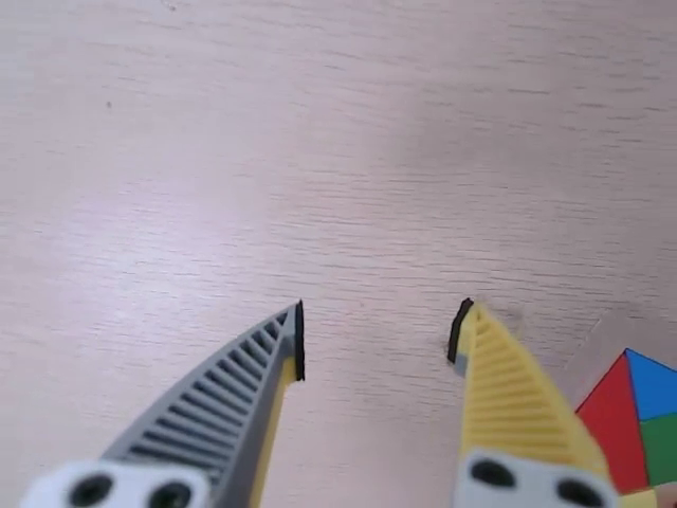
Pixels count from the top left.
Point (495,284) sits 18.0 cm from the camera.
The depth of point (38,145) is 17.3 cm.
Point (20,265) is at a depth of 18.8 cm.
